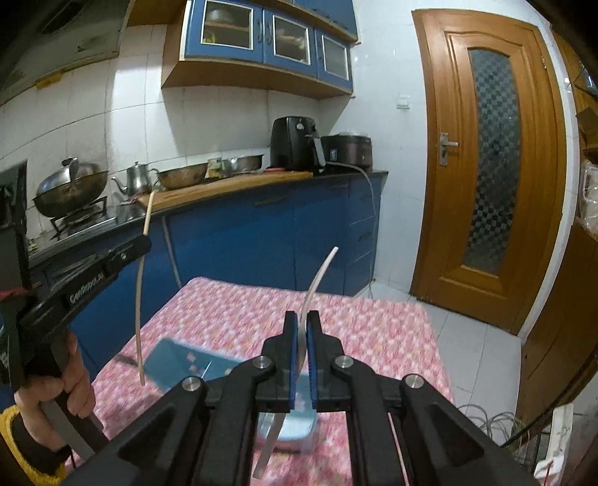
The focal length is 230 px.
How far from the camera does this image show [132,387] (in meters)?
0.26

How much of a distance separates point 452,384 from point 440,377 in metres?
0.82

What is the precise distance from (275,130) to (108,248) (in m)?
0.94

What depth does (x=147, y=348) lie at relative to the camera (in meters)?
0.33

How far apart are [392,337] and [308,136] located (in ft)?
3.22

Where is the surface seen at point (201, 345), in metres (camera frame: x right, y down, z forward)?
(-0.174, 0.151, 0.361)

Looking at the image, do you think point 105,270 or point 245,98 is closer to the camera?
point 105,270

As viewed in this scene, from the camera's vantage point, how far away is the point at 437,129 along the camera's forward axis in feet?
3.03

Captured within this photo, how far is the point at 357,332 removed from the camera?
0.39 meters

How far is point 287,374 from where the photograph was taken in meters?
0.07

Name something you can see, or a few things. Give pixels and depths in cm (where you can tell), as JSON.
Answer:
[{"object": "pink flowered counter", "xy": [239, 314], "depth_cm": 44.2}, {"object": "chopstick", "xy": [138, 300]}, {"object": "light blue box", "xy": [187, 363], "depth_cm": 24.5}]

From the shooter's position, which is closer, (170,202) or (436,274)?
(170,202)

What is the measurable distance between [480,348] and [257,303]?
49.70 inches

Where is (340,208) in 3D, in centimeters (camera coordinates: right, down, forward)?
(19.8, -24.9, 107.4)

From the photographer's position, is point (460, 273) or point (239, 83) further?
point (460, 273)

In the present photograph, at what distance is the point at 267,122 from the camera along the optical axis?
46.48 inches

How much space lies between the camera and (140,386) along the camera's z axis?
0.26 meters

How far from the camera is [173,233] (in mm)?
555
